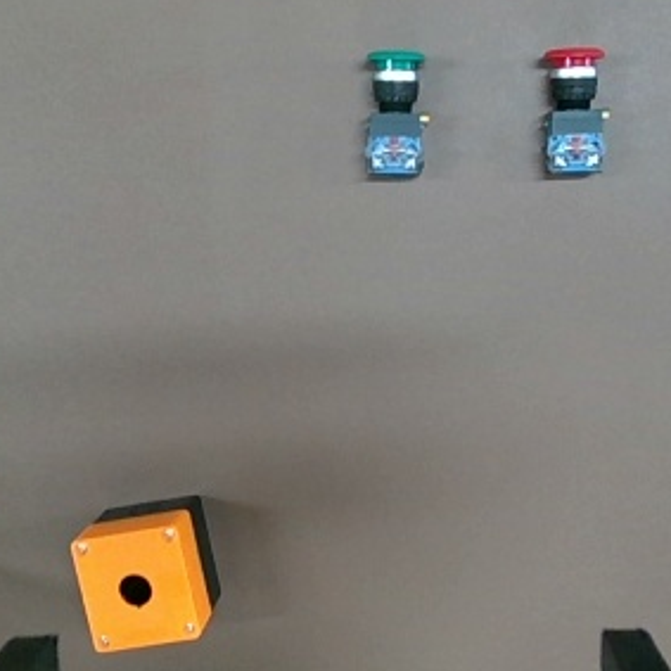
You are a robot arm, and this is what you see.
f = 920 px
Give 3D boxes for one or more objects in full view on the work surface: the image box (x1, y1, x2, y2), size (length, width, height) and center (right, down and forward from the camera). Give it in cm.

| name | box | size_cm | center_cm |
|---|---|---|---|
| orange box | [71, 496, 221, 652] | [8.6, 8.0, 6.3] | [-12.3, 15.6, 63.6] |

